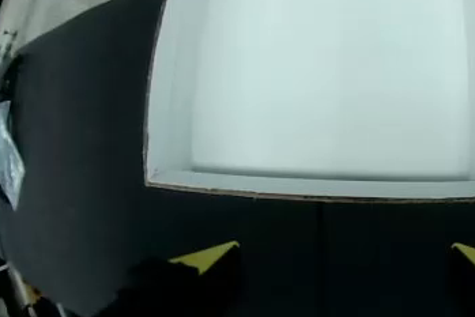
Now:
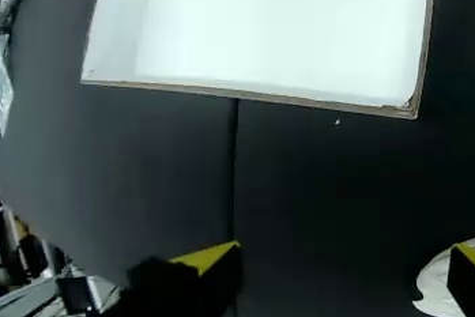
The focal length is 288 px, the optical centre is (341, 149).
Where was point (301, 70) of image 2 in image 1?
[383, 154]
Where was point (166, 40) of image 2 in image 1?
[228, 126]
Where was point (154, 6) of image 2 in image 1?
[204, 86]
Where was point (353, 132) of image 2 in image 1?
[432, 204]
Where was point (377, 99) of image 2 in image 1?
[450, 173]
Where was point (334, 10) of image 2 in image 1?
[405, 94]
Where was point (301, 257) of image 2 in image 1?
[391, 314]
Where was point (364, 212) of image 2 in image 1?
[443, 267]
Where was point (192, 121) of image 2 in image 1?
[273, 209]
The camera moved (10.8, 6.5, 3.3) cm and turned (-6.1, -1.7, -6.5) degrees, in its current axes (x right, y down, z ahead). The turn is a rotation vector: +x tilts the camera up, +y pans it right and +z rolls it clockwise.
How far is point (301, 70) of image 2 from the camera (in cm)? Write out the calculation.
Same point in image 1: (383, 154)
Lens distortion: small
Without the rotation = (383, 154) rotated by (6.1, 1.7, 6.5) degrees = (393, 129)
Shift in x = 393 - 301 = 92 px
Pixels from centre = 393 - 341 = 52 px
Depth = (focal length * move right - pixels from centre * move ahead) / shift = (288 * 10.8 - 52 * 3.3) / 92 = (3110.4 - 171.6) / 92 = 2938.8 / 92 = 31.9 cm
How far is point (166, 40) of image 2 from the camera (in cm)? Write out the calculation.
Same point in image 1: (228, 126)
Lens distortion: too large to triangulate
Estimated depth ~ 31.6 cm
